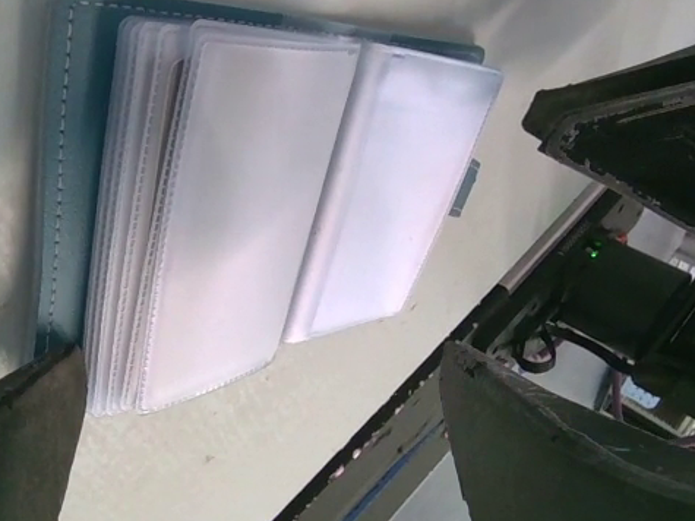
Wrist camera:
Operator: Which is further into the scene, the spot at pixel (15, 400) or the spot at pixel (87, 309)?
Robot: the spot at pixel (87, 309)
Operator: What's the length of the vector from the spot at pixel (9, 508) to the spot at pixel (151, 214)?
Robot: 0.063m
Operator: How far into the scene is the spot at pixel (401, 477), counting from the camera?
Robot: 0.395m
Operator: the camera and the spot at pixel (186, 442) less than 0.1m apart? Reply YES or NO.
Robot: NO
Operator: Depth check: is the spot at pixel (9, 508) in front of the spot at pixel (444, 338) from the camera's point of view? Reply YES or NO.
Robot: YES
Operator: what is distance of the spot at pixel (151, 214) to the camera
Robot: 0.131m
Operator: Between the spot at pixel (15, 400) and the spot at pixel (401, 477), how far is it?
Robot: 0.328m
